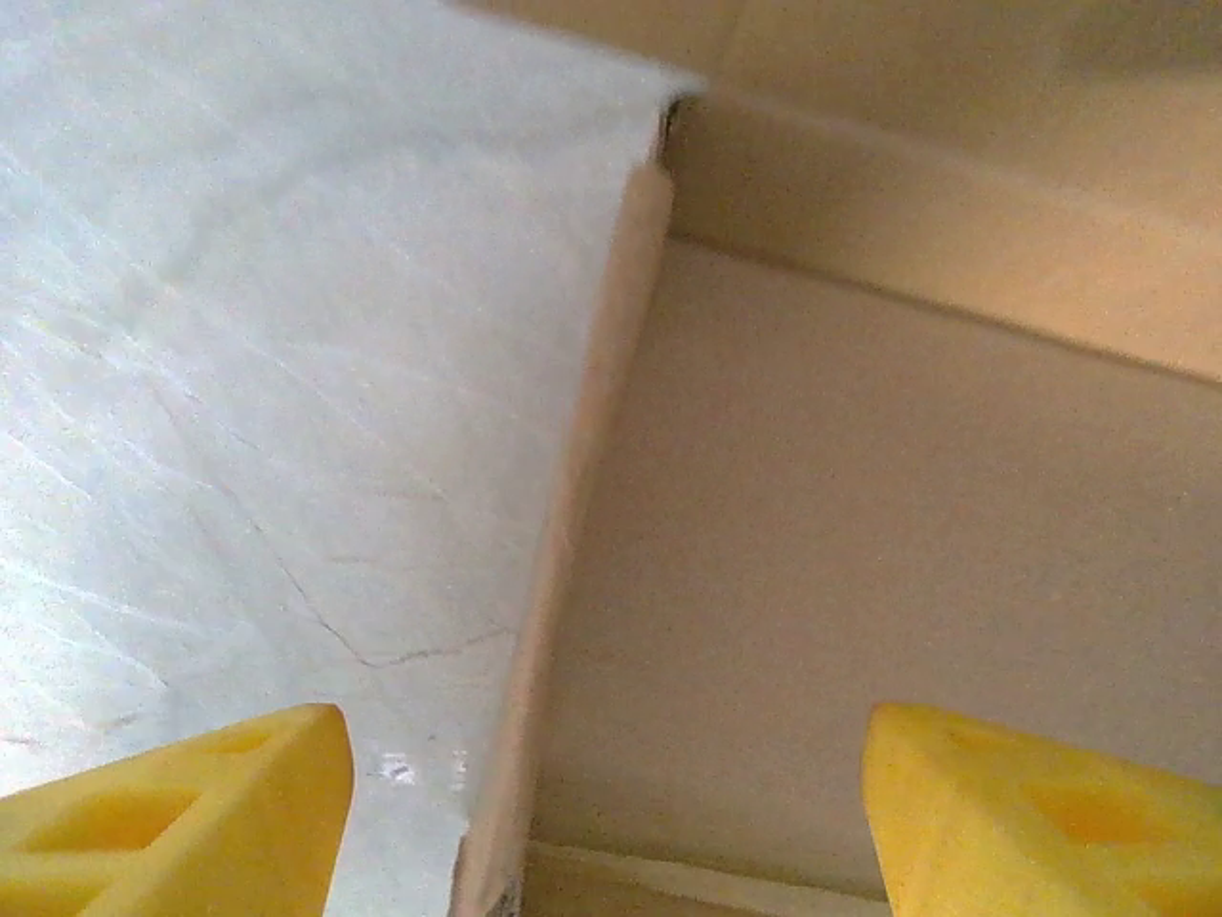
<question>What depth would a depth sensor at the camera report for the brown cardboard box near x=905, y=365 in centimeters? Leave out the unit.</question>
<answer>19.0</answer>
